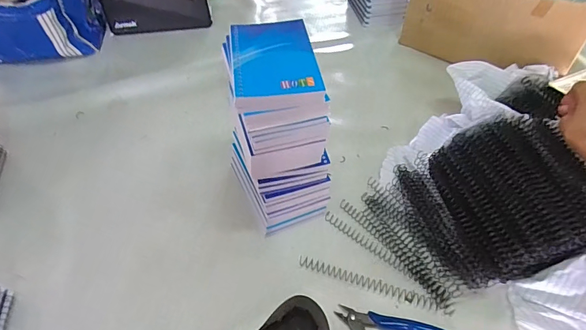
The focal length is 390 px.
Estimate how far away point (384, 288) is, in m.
0.43
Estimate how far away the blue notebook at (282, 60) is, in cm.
38.3
